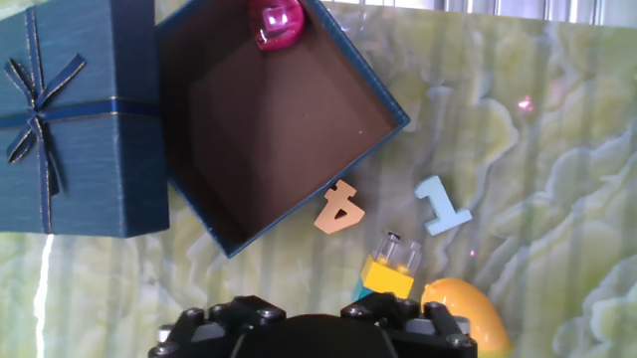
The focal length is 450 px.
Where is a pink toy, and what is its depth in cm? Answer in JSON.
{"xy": [277, 23], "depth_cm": 33.1}
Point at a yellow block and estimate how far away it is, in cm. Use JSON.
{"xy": [391, 270], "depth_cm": 32.0}
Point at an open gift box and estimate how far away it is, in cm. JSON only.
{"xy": [392, 104], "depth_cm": 27.7}
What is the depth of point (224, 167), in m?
0.35
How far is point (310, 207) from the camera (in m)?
0.35
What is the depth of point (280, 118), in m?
0.35
